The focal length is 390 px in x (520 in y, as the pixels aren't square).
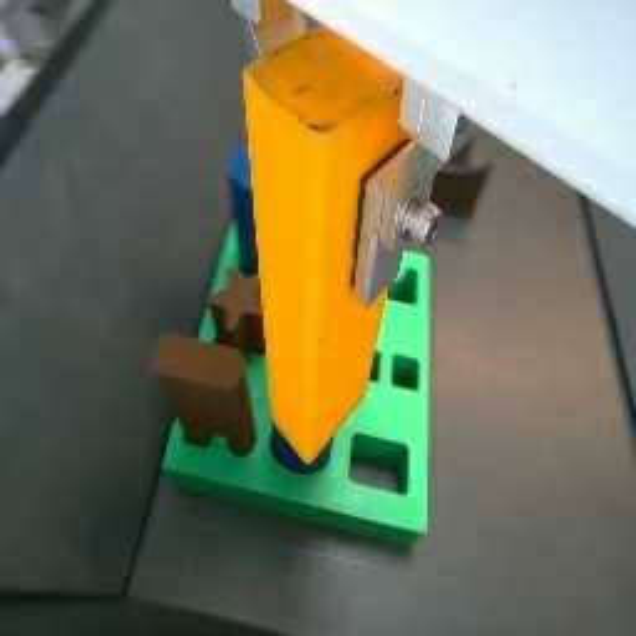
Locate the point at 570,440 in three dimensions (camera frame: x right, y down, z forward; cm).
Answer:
(27.7, 9.6, 41.2)

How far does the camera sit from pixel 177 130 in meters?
0.474

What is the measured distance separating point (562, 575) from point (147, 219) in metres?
0.490

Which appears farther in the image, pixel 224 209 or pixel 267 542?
pixel 224 209

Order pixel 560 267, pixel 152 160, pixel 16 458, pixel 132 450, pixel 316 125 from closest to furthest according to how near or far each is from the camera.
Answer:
pixel 316 125, pixel 16 458, pixel 132 450, pixel 152 160, pixel 560 267

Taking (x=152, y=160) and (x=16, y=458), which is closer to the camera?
(x=16, y=458)

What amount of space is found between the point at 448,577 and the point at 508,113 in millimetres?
359

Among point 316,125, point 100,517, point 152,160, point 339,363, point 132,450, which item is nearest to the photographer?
point 316,125

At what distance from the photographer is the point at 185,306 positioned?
1.439ft

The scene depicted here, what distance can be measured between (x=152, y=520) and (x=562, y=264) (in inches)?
21.41

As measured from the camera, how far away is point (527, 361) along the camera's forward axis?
45.0 cm

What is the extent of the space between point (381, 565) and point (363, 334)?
241 millimetres

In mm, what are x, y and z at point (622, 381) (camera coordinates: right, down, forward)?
(359, 52, 443)

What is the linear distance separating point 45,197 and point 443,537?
0.433 meters

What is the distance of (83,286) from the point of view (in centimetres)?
35.4

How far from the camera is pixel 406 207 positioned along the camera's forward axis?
0.117 meters

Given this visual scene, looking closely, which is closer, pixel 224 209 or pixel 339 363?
pixel 339 363

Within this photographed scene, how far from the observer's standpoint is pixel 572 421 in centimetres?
42.1

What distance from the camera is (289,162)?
0.377ft

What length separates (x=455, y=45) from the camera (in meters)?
0.074

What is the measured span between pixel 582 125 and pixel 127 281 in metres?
0.398

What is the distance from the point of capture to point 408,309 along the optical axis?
16.31 inches

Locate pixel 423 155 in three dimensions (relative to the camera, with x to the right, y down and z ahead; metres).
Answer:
(0.034, -0.037, 0.116)
